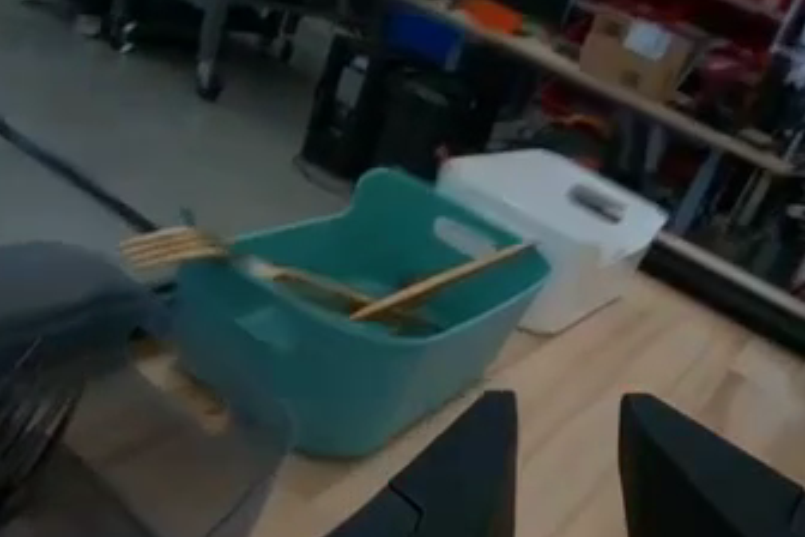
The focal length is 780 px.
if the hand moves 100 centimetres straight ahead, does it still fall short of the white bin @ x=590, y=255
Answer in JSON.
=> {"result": false}
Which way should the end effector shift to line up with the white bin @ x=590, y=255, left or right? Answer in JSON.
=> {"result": "right"}
